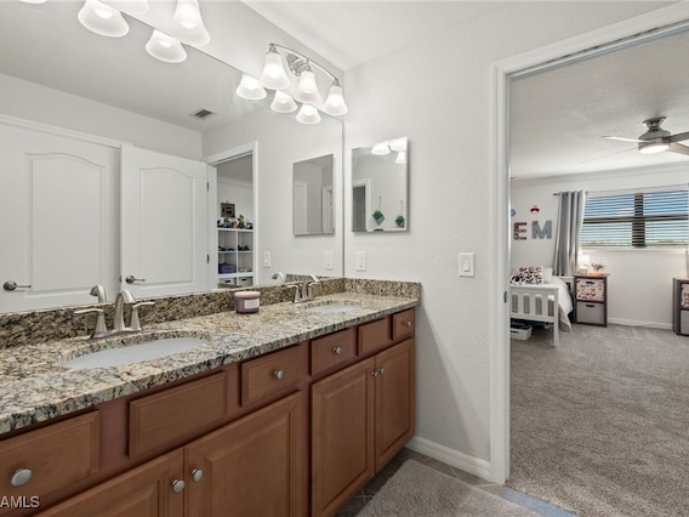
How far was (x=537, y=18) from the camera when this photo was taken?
1.71m

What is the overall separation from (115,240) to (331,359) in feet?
3.13

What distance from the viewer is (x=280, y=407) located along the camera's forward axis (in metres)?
1.22

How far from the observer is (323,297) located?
2.21 metres

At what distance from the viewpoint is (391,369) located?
1.85 m

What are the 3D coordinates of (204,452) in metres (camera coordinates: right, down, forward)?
(-0.38, 0.53, 0.97)

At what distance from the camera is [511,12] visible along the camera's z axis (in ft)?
5.81

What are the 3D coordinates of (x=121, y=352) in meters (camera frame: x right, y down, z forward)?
(-0.74, 0.31, 1.19)

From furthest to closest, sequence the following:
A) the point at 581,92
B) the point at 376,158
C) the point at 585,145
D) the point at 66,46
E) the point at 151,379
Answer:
the point at 585,145 > the point at 581,92 > the point at 376,158 > the point at 66,46 > the point at 151,379

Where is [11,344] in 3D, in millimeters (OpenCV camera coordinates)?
(-1009, 259, 1081)

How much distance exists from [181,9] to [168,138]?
0.52m

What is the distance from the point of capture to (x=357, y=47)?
85.1 inches

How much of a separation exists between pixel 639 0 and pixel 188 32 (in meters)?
1.88

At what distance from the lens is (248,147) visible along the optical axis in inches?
75.4

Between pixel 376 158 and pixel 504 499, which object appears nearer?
pixel 504 499

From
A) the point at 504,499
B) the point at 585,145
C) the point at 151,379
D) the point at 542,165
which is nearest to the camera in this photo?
the point at 151,379

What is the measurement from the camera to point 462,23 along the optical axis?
1911mm

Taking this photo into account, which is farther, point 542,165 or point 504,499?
point 542,165

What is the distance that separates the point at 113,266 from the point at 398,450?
1.65m

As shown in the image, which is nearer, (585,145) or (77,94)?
(77,94)

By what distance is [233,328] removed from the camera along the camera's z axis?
137 centimetres

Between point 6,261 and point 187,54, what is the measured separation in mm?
1114

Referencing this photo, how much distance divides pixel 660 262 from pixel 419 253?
17.9 ft
